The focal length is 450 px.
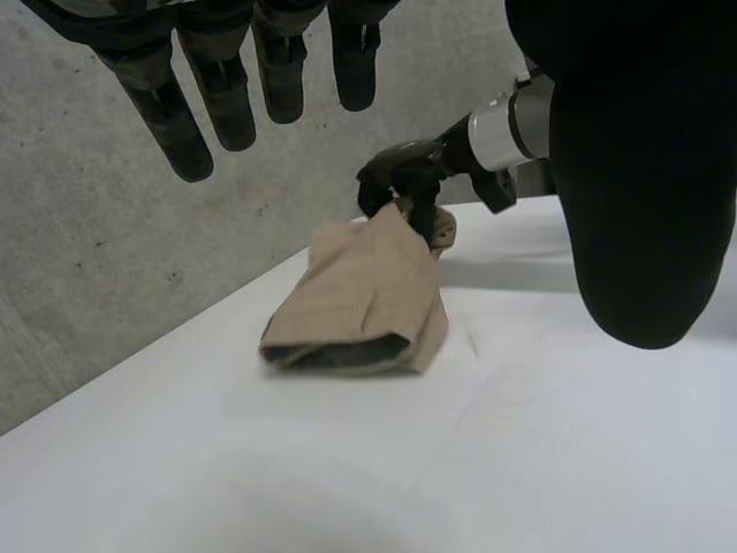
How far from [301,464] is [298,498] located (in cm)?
3.2

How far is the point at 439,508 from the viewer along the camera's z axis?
0.276 m

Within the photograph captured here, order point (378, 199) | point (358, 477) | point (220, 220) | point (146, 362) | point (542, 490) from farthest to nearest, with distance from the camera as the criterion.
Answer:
point (220, 220), point (146, 362), point (378, 199), point (358, 477), point (542, 490)

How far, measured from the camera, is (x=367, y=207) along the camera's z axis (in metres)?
0.551

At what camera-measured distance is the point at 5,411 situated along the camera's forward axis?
1.870 ft

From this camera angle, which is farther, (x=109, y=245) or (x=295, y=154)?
(x=295, y=154)

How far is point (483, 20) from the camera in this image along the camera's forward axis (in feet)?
4.706

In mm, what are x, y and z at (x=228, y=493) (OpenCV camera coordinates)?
(-107, 162, 341)

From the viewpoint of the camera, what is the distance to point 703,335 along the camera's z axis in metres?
0.344

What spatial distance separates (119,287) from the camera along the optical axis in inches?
26.21

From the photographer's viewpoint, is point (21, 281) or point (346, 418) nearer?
point (346, 418)

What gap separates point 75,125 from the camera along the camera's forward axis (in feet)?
2.022

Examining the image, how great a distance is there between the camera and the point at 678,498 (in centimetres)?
23.9

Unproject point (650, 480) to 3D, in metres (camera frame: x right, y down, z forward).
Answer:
(0.158, 0.113, 0.252)

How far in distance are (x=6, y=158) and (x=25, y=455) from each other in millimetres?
362

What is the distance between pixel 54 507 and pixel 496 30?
1682 mm

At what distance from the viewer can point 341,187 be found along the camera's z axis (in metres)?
0.998

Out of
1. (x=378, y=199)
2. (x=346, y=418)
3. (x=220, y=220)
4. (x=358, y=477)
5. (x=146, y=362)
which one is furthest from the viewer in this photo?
(x=220, y=220)

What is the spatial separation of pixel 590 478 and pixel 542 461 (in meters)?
0.029

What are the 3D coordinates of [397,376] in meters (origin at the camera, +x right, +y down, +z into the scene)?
(0.026, 0.088, 0.416)

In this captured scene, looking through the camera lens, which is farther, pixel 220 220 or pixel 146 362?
pixel 220 220

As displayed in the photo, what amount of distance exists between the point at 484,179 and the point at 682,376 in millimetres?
245

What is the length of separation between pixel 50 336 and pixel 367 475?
519mm
